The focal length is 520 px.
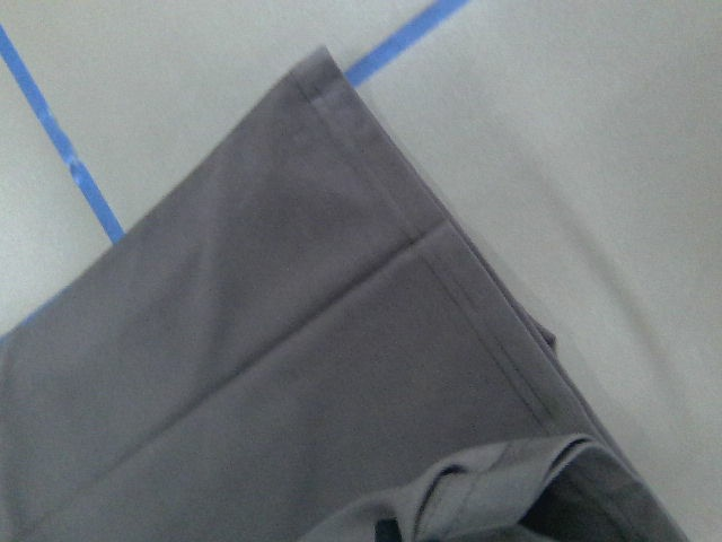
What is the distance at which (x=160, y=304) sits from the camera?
11.12 inches

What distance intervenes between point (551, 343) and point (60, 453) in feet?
0.920

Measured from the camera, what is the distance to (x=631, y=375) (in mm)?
233

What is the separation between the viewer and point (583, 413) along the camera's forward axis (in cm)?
23.5

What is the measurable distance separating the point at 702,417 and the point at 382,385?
142 millimetres

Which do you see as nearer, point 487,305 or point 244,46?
point 487,305

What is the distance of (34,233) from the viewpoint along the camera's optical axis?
302 millimetres

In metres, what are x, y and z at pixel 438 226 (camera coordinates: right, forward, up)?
(0.036, 0.248, 0.020)

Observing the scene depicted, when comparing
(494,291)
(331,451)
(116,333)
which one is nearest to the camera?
(494,291)

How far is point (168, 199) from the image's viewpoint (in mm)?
281

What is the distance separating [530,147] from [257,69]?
141mm

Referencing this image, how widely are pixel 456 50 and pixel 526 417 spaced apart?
0.174 metres

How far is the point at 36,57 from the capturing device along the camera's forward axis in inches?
11.72

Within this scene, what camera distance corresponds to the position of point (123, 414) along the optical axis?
0.954ft

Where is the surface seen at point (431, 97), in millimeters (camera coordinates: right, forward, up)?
(33, 248, 81)

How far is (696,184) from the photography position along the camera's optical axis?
22.5 cm

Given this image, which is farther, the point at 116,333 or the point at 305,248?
the point at 116,333

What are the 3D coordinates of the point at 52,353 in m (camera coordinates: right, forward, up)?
(-0.179, 0.301, -0.049)

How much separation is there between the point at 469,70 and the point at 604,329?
134 mm

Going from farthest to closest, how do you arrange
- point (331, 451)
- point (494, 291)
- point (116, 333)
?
point (116, 333), point (331, 451), point (494, 291)

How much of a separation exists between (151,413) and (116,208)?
115 millimetres

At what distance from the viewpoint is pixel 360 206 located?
0.255 m

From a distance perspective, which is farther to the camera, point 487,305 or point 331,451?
point 331,451
